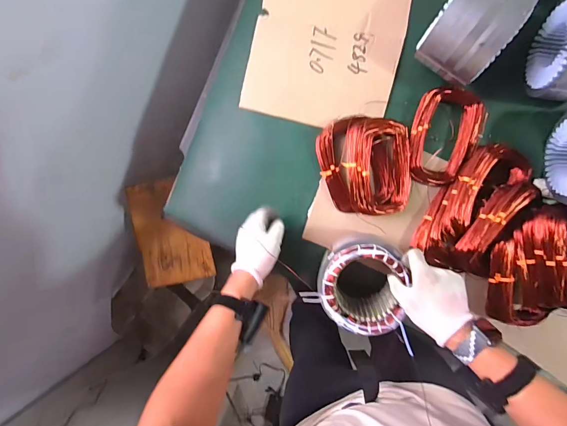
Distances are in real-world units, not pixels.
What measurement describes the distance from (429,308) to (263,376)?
125.7 cm

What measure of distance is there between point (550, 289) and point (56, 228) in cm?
116.2

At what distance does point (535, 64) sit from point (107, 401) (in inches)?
59.61

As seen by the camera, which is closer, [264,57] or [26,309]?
[264,57]

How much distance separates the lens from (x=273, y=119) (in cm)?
69.2

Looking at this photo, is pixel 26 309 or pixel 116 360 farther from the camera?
pixel 116 360

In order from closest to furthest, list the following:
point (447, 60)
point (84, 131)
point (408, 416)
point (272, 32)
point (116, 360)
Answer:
point (408, 416) < point (447, 60) < point (272, 32) < point (84, 131) < point (116, 360)

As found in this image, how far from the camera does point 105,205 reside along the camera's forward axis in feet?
3.546

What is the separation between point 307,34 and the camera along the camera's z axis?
662 mm

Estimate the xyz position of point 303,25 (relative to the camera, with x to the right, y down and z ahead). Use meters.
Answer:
(0.040, -0.369, 0.663)

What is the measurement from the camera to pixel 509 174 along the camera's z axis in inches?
24.41

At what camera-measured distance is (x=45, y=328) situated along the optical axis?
1.036 m

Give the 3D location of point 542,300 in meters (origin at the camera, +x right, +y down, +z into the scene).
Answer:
(0.448, 0.151, 0.573)

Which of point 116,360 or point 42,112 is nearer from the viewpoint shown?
point 42,112

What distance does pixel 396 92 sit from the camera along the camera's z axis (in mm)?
672

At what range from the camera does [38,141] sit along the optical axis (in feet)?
2.649

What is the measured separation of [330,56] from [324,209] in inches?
11.86

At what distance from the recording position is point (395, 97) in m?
0.673

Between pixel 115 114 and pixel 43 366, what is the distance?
81.8 centimetres

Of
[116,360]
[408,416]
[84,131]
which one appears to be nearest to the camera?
[408,416]

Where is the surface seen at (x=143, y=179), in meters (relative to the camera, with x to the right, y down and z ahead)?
(-0.440, -0.107, 1.073)

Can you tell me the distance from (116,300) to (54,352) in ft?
0.796

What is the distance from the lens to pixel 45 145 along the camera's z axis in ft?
2.716
